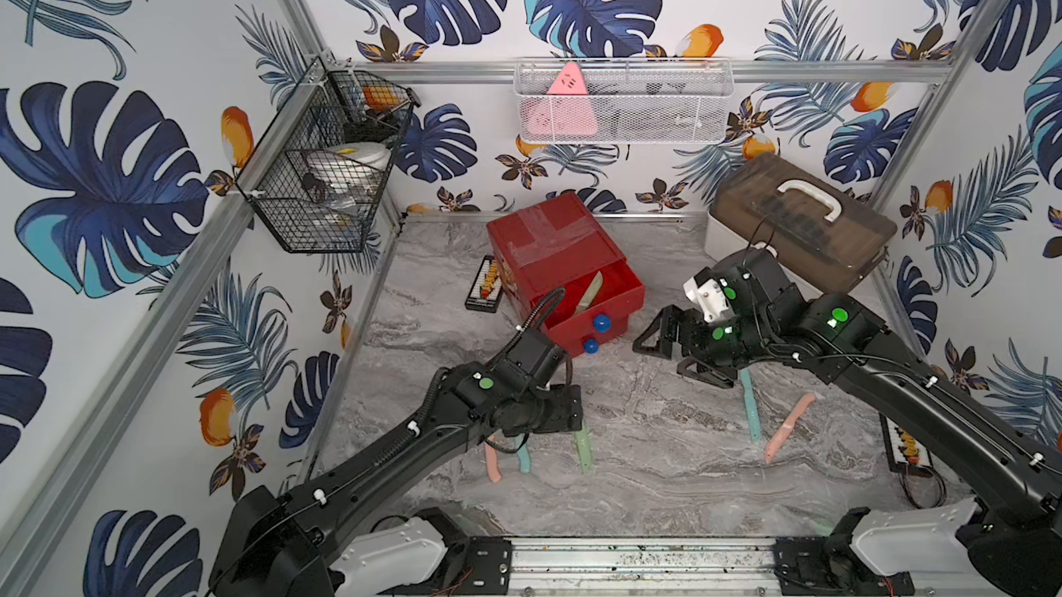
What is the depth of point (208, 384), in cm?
68.5
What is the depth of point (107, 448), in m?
0.506
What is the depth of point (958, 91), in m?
0.958
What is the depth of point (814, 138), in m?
1.100
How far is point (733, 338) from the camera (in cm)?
58.4
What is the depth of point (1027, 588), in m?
0.430
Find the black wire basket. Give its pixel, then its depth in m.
(318, 176), 0.833 m
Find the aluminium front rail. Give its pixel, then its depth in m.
(544, 568), 0.773 m
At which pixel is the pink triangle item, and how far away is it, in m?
(567, 110), 0.890 m
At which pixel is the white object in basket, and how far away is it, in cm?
(356, 169), 82.0 cm
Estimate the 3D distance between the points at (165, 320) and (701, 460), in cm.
79.1
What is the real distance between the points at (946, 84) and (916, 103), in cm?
7.1
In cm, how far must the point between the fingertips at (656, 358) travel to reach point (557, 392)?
15.3
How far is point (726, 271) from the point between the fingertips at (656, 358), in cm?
20.8
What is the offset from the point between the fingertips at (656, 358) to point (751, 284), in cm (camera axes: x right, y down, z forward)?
8.5, -10.9, -16.7
